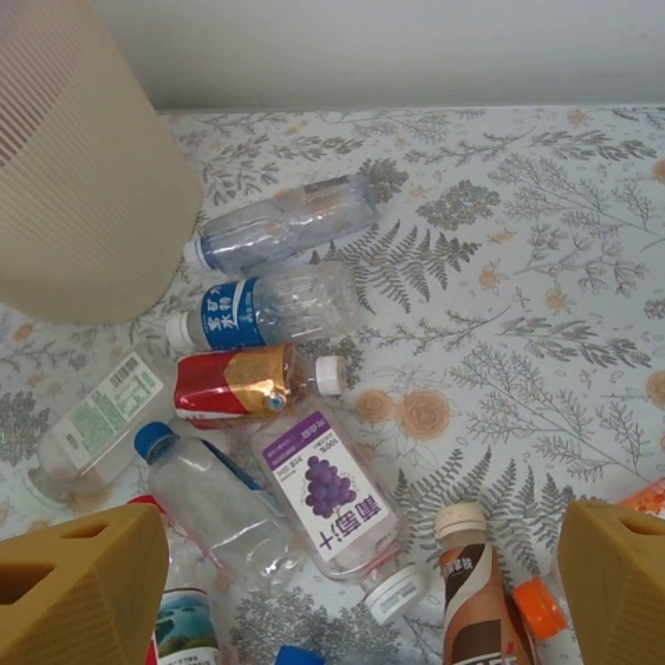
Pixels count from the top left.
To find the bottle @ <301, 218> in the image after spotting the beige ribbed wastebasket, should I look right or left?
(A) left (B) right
B
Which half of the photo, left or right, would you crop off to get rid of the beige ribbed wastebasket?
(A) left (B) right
A
